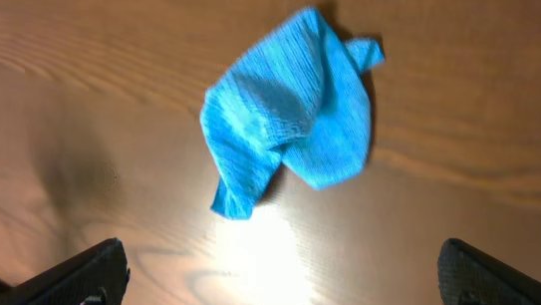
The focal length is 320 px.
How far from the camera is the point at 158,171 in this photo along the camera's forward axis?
43.9 cm

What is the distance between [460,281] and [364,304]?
315 mm

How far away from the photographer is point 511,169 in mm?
298

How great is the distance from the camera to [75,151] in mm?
489

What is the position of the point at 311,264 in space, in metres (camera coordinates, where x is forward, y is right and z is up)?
(0.380, 0.048, -0.131)

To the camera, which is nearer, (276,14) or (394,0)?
(394,0)

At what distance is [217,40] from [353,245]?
28.5 cm

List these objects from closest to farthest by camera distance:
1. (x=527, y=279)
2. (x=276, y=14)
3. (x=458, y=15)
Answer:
(x=527, y=279) → (x=458, y=15) → (x=276, y=14)

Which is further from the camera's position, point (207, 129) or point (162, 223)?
point (162, 223)

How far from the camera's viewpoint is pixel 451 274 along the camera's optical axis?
0.294 ft

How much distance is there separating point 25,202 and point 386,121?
22.91 inches

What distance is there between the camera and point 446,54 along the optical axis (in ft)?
0.997

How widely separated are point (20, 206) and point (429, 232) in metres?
0.627

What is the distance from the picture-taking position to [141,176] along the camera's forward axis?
0.451 m

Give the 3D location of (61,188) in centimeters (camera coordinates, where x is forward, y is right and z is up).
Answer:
(51.0, -32.8, -5.7)

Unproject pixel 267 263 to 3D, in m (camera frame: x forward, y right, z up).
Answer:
(0.399, -0.003, -0.136)

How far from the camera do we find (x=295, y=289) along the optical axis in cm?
39.0

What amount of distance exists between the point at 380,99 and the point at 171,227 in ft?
1.031

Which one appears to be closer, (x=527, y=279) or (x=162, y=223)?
(x=527, y=279)

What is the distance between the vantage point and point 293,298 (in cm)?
39.3

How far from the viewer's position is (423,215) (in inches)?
12.98

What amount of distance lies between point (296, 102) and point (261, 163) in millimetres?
80

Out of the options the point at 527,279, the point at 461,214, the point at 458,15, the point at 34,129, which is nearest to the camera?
the point at 527,279
